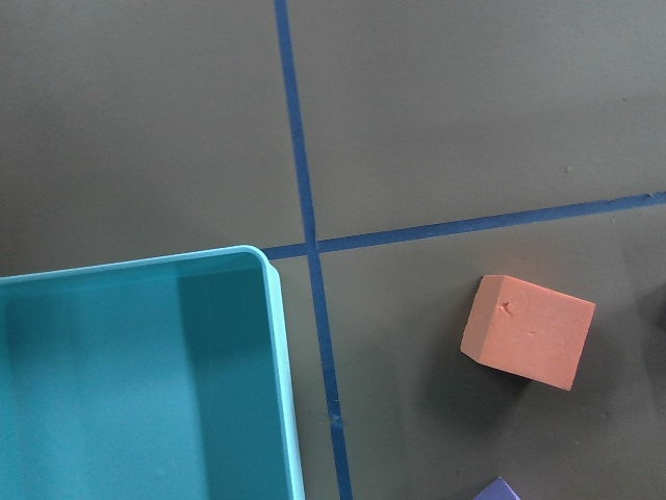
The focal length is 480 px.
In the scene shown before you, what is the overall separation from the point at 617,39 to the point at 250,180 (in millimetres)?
314

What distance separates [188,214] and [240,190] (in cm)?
4.6

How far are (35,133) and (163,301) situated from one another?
173 millimetres

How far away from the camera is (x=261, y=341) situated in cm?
38.1

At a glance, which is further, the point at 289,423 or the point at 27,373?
the point at 27,373

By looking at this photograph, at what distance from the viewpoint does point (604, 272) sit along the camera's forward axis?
0.377m

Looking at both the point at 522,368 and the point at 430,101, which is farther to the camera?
the point at 430,101

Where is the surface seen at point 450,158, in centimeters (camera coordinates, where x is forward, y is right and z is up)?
(38.4, 9.2, 7.4)

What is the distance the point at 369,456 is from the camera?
14.85 inches

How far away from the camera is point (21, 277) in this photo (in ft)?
0.944

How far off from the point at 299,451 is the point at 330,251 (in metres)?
0.158

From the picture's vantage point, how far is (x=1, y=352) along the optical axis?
382 millimetres

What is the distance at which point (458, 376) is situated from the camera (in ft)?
1.239

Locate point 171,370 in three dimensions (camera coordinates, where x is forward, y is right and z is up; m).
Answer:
(0.381, -0.128, -0.092)

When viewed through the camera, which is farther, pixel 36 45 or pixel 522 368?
pixel 36 45

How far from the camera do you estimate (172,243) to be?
1.268 feet

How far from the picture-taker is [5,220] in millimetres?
390

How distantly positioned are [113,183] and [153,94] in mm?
79

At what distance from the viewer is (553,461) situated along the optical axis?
1.226 ft

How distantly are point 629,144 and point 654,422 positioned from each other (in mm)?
217

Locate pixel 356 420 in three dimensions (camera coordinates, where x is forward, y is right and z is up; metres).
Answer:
(0.378, 0.018, -0.131)
